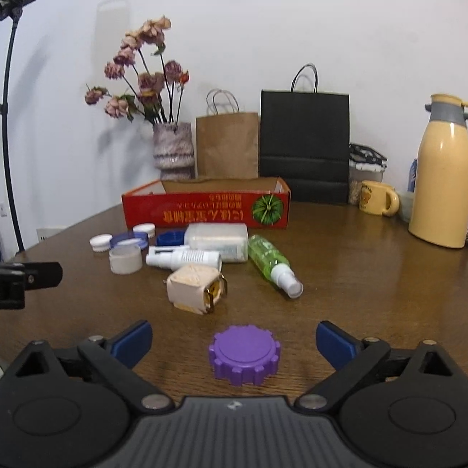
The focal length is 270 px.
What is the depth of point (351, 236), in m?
0.463
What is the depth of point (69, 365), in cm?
7.4
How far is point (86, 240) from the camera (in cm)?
47.1
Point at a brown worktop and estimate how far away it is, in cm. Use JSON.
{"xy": [361, 287], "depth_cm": 29.8}
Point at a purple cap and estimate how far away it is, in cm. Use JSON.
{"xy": [243, 354], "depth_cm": 18.2}
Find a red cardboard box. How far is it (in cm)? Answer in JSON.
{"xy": [205, 212], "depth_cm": 49.6}
